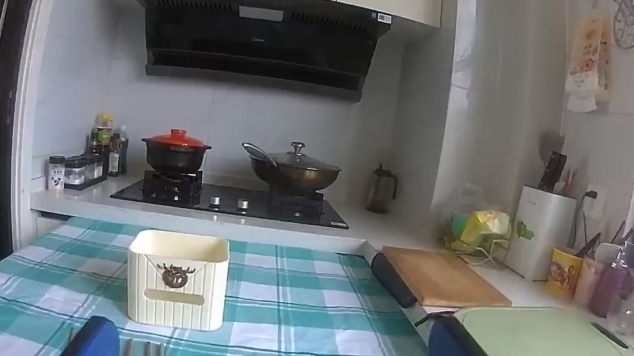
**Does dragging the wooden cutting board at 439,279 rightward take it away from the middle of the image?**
Yes.

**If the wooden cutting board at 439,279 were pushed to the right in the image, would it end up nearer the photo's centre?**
No.

